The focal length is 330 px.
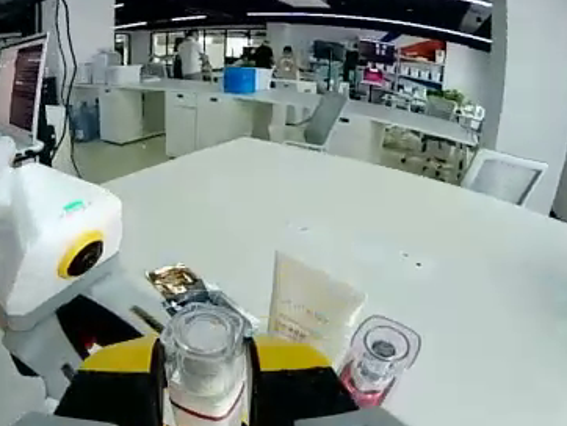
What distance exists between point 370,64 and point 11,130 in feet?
16.223

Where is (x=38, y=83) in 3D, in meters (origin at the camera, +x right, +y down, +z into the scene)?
(-0.475, -0.259, 0.484)

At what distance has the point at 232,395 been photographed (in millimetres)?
113

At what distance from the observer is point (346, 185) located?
87.8 cm

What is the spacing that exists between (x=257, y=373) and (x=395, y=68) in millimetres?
5369

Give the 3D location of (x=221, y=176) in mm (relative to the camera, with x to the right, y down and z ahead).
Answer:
(-159, -95, 838)

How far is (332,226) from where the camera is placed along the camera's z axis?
2.134 ft

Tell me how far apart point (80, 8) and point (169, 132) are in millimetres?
2431

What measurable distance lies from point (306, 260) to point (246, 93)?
2588mm

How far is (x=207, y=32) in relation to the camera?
4666mm

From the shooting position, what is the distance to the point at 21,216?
0.095 meters

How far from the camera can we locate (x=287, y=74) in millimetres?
4744

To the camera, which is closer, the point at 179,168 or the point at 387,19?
the point at 179,168

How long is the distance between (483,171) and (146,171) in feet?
3.560

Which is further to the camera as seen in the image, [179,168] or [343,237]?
[179,168]

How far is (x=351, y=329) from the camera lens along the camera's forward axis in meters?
0.175

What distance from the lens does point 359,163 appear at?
3.580 feet

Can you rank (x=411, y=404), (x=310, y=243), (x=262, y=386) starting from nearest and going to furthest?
(x=262, y=386) → (x=411, y=404) → (x=310, y=243)

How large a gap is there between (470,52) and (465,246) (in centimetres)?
564.2

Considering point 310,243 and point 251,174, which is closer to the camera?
point 310,243

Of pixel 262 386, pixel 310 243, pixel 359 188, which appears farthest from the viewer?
pixel 359 188

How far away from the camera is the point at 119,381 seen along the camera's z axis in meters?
0.073

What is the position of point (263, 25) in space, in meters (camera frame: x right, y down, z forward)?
(-0.189, -3.070, 4.829)
